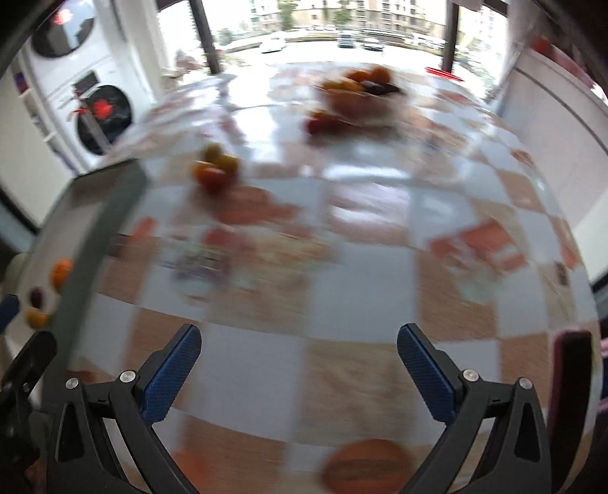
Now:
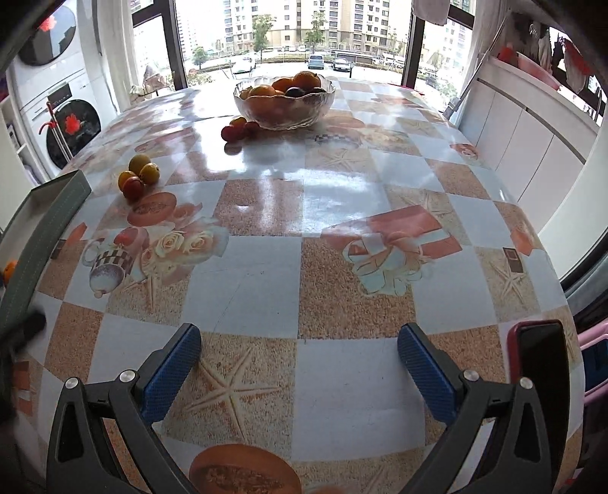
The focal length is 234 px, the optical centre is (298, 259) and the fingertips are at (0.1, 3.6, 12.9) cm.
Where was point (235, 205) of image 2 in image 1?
[338, 208]
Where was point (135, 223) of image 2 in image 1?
[224, 221]
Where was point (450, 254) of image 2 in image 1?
[518, 267]
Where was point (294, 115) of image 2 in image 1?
[376, 112]
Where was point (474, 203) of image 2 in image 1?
[534, 218]
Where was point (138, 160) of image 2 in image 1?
[211, 150]
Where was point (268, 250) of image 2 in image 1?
[381, 258]
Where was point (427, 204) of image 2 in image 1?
[501, 218]
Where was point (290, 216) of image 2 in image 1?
[395, 224]
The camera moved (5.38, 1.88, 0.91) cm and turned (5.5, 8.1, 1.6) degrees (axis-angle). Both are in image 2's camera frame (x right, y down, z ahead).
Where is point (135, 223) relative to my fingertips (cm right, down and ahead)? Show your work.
Same point in image 1: (224, 221)
Lens distortion: too large to triangulate
Depth by eye ≈ 16.2 cm
Right of the camera ≈ -13.9 cm
Down from the camera ≈ -3.1 cm
From the fingertips = (right, down, depth) - fingertips = (-13.9, -3.1, 16.2) - (0.1, 3.6, 12.9) = (-14.0, -6.7, 3.3) cm
Would the fingertips close on that exact spot? no
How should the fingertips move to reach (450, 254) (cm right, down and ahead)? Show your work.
Same point in image 1: (518, 267)
Lens distortion: large, but it mostly cancels out here
With the camera's turn undone = (518, 267) rotated by (-5.5, -8.1, -1.6) degrees = (464, 282)
Shift in y = 282 - 254 = 28 px
Pixels from centre = 282 - 259 = 23 px
Depth = (focal length * move down - pixels from centre * move ahead) / shift = (234 * 1.88 - 23 * 0.91) / 28 = (439.92 - 20.93) / 28 = 418.99 / 28 = 15.0 cm
Right of the camera ≈ 11.5 cm
Down from the camera ≈ -0.4 cm
From the fingertips = (right, down, depth) - fingertips = (11.5, -0.4, 15.0) - (0.1, 3.6, 12.9) = (11.4, -4.0, 2.1) cm
Would the fingertips close on that exact spot? no
